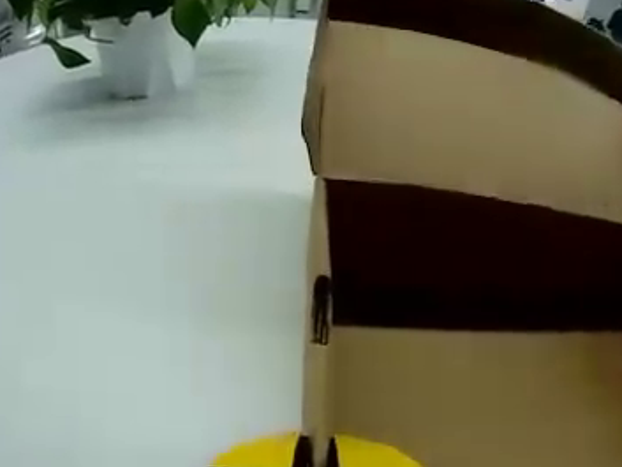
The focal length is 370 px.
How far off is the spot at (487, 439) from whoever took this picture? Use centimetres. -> 15.6 centimetres
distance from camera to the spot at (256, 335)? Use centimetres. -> 21.6 centimetres
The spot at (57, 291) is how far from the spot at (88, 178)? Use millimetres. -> 141 millimetres
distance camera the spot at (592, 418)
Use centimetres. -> 16.0 centimetres
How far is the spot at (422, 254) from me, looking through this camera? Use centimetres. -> 19.0 centimetres
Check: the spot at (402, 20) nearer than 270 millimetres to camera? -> Yes
